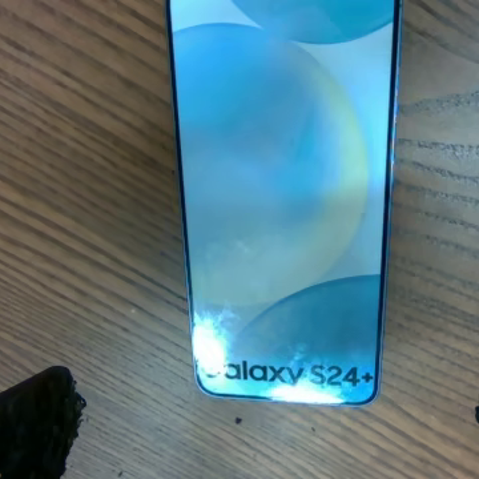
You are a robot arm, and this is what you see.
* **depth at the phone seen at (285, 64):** 6 inches
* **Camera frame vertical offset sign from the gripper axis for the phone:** up
